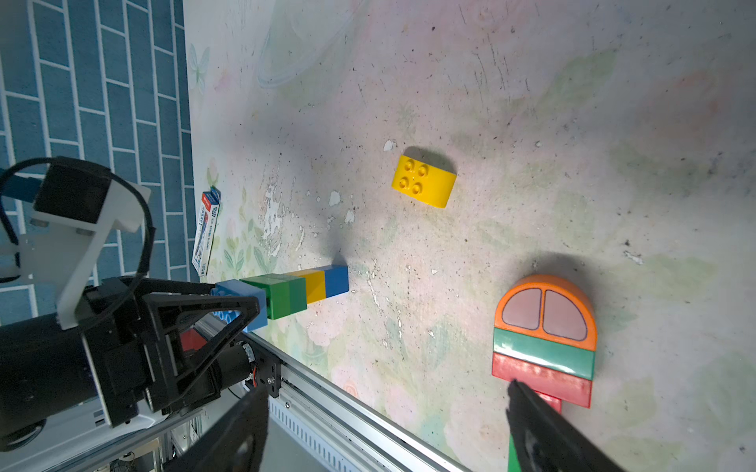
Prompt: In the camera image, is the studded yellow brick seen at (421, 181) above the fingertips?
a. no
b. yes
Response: b.

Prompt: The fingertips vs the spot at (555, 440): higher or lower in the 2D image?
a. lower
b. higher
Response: b.

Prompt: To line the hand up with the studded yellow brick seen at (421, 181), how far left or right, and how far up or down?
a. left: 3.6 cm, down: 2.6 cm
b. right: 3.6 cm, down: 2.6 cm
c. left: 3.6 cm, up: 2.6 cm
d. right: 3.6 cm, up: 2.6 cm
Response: d.

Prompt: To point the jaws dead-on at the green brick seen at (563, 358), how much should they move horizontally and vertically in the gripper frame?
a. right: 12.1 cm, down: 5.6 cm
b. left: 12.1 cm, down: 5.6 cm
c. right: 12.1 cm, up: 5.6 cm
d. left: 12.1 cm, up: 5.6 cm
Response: a.

